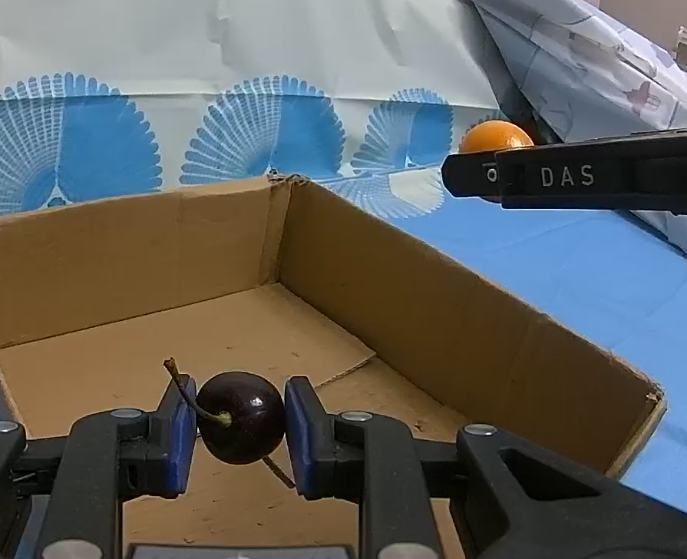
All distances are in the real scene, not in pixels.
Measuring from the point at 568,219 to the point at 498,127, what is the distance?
0.70m

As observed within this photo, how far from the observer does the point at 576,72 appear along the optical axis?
975 mm

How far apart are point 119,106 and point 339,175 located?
14.56 inches

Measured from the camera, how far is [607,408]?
308mm

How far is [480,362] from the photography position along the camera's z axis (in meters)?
0.38

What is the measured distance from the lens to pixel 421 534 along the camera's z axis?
0.227 feet

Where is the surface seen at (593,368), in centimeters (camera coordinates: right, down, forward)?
(14.9, 5.3, 31.3)

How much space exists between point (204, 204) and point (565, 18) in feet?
2.77

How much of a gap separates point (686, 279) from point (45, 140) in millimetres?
886

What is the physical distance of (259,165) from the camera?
2.494 feet

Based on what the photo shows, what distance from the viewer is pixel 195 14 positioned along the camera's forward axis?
2.076ft

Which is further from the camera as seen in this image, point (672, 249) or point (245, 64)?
point (672, 249)

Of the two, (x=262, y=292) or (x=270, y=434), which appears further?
(x=262, y=292)

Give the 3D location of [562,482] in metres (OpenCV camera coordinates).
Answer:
(0.037, 0.033, 0.084)

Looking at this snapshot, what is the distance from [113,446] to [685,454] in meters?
0.49

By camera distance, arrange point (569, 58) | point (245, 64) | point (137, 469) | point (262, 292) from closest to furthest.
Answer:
point (137, 469) → point (262, 292) → point (245, 64) → point (569, 58)

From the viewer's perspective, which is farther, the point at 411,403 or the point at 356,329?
the point at 356,329

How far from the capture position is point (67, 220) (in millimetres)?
354

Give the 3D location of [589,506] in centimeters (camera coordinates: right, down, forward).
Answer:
(3.6, 3.2, 7.2)

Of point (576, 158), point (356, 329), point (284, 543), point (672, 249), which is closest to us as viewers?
point (576, 158)

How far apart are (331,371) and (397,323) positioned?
0.199ft

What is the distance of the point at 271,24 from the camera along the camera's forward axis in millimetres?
712

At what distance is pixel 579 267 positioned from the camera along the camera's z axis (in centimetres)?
73.0
